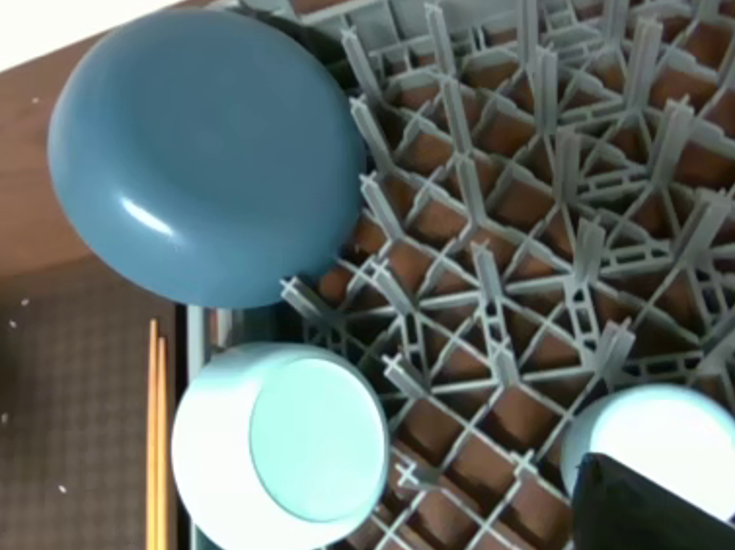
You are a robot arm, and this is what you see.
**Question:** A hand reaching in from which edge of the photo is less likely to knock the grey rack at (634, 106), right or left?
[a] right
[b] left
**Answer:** b

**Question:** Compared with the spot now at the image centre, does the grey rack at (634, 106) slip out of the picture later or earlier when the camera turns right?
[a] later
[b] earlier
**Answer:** a

